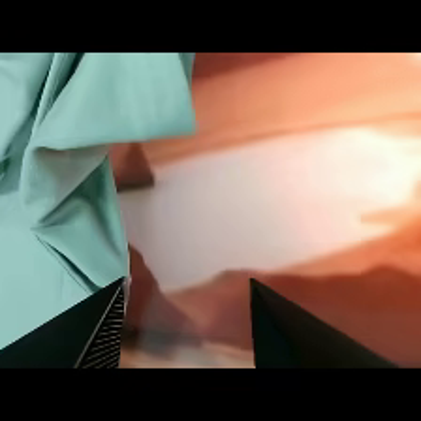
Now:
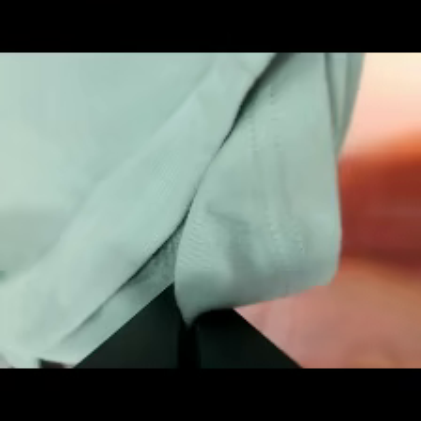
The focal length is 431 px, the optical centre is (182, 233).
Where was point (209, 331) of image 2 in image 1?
on the gripper
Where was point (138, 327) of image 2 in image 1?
on the gripper
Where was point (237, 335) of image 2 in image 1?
on the gripper
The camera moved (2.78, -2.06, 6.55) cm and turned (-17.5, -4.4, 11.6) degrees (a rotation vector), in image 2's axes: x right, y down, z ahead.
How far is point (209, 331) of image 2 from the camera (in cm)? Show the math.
Same point in image 1: it moves with the camera, so can't triangulate
Estimated depth ≈ 14.4 cm
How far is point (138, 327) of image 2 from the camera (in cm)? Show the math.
Same point in image 1: it moves with the camera, so can't triangulate
Estimated depth ≈ 14.3 cm
